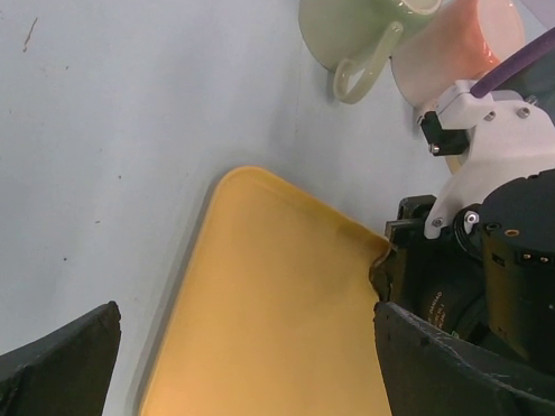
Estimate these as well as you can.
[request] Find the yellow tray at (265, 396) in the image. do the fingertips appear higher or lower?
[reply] Higher
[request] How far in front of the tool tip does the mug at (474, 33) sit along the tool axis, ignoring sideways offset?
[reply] 30.2 centimeters
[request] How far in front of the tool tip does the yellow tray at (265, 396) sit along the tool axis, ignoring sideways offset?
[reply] 4.8 centimeters
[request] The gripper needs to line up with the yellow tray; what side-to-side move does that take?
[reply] Right by 1.3 centimeters
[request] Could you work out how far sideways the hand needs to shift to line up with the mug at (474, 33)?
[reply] Right by 19.4 centimeters
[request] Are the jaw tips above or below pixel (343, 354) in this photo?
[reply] Above
